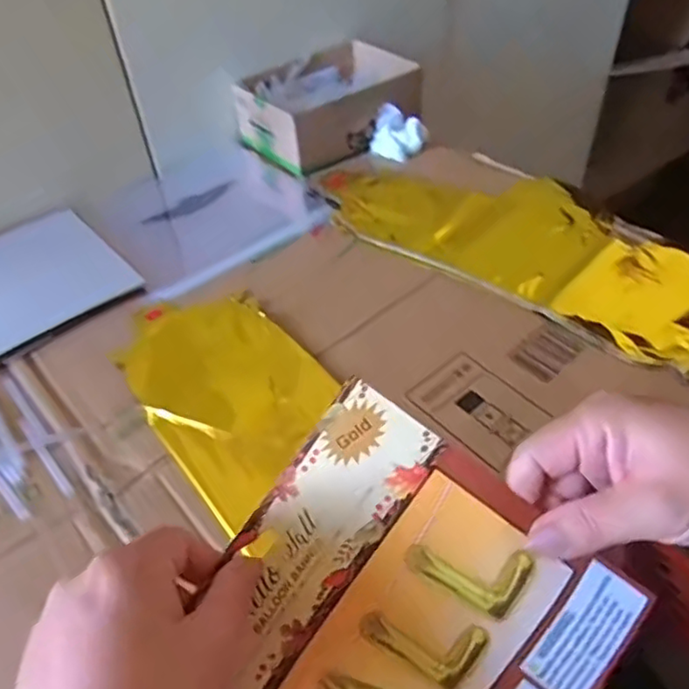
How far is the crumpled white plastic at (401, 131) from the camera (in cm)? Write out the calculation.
Opposite edges: (374, 120), (427, 139)
Physical size ≈ 6.3 cm
Size in pixels = √((427 − 374)² + (139 − 120)²) = 56 px
Focal length ≈ 630 px
Distance from the camera = focal length × physical size ÷ size in pixels = 630 × 6.3 ÷ 56 = 70.9 cm
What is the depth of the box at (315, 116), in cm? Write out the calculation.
Opposite edges: (240, 138), (421, 71)
Physical size ≈ 22.3 cm
Size in pixels = √((421 − 240)² + (138 − 71)²) = 193 px
Distance from the camera = focal length × physical size ÷ size in pixels = 630 × 22.3 ÷ 193 = 72.8 cm
